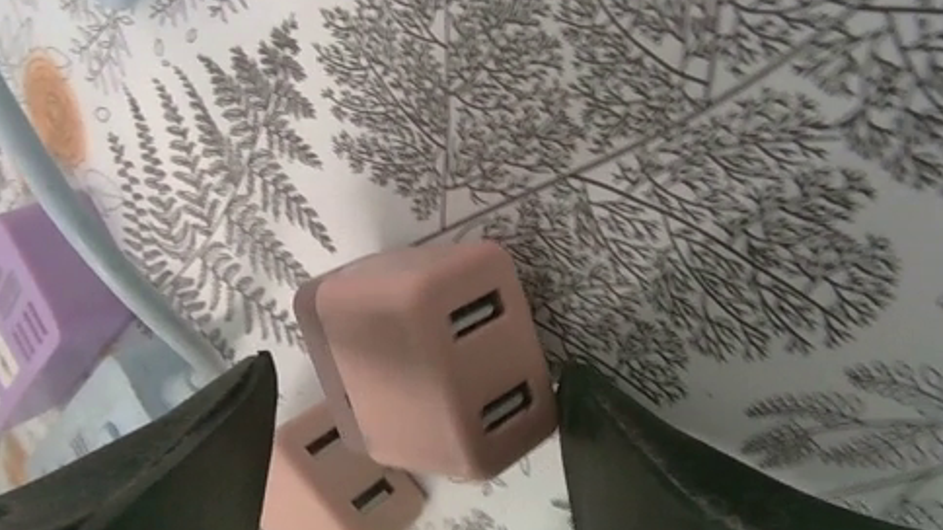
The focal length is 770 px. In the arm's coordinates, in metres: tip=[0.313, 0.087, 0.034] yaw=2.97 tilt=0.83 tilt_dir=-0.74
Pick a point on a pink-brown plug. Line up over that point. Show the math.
Pink-brown plug: at (421, 359)
Spot straight below the gripper: (415, 378)
Offset right in the image ≈ 0.010 m
Offset up in the image ≈ 0.013 m
Image right, in the arm's axes = (cos(yaw), sin(yaw)) = (cos(2.97), sin(2.97)) = (-0.985, 0.171)
Image up, in the arm's axes = (-sin(yaw), cos(yaw)) = (-0.171, -0.985)
Move = offset right × image right + offset up × image up = 0.010 × (-0.985, 0.171) + 0.013 × (-0.171, -0.985) = (-0.012, -0.011) m
New position = tip + move = (0.313, 0.087) + (-0.012, -0.011) = (0.301, 0.076) m
Distance to move = √((-0.012)² + (-0.011)²) = 0.016 m
Lined up before moving (within 0.02 m)? 0.016 < 0.02, so yes
